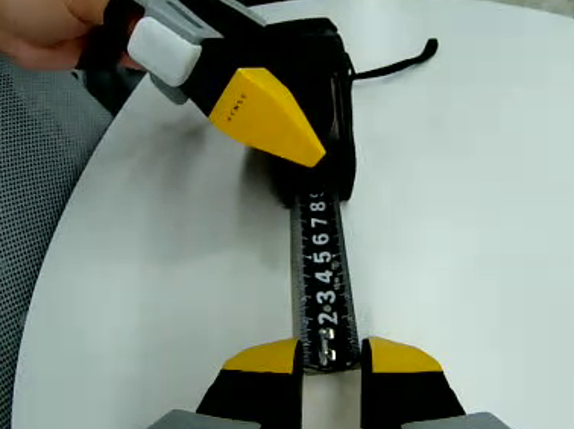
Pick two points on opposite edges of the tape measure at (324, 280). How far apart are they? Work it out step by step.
True span ≈ 2.3 cm
Endpoints: (293, 285), (349, 277)
Span in the image = √((349 - 293)² + (285 - 277)²) = 57 px
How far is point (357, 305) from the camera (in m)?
0.143
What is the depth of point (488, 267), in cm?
15.1
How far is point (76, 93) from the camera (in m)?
0.234
